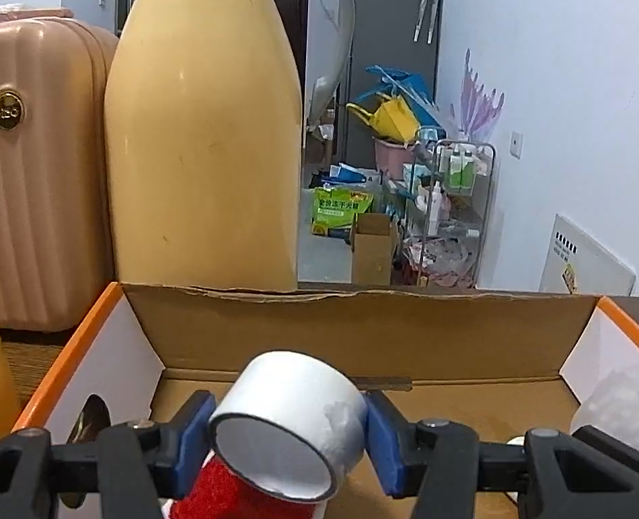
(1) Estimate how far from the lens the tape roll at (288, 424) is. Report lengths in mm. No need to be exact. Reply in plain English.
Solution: Measured from the camera, the tape roll at (288, 424) is 120 mm away.
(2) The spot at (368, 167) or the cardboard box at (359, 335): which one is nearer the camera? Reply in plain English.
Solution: Checking the spot at (368, 167) against the cardboard box at (359, 335), the one with less depth is the cardboard box at (359, 335).
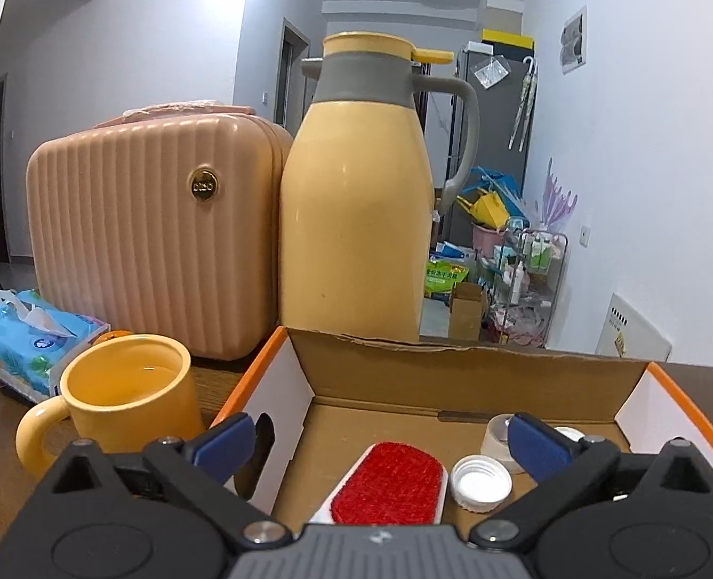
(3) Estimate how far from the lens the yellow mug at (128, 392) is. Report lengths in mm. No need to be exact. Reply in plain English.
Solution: Measured from the camera, the yellow mug at (128, 392) is 264 mm away.
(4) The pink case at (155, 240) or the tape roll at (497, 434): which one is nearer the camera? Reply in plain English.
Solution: Checking the pink case at (155, 240) against the tape roll at (497, 434), the one with less depth is the tape roll.
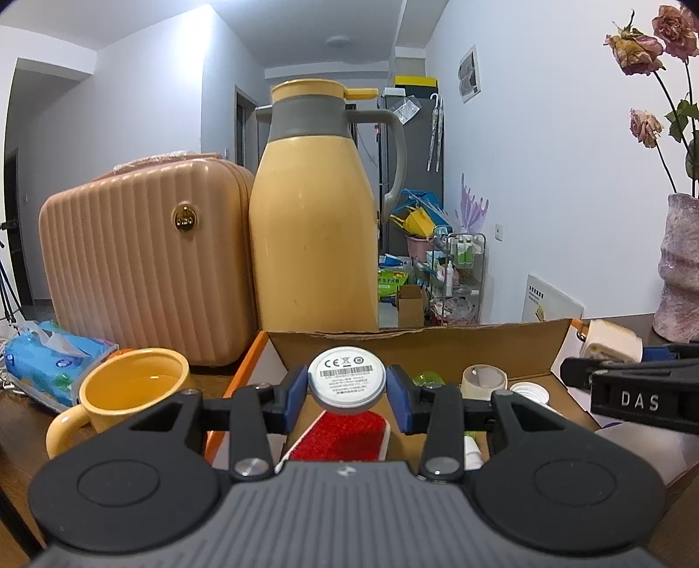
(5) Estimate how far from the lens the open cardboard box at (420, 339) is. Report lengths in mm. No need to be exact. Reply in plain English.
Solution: Measured from the camera, the open cardboard box at (420, 339) is 299 mm away.
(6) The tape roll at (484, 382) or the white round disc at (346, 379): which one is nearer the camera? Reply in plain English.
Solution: Checking the tape roll at (484, 382) against the white round disc at (346, 379), the one with less depth is the white round disc.
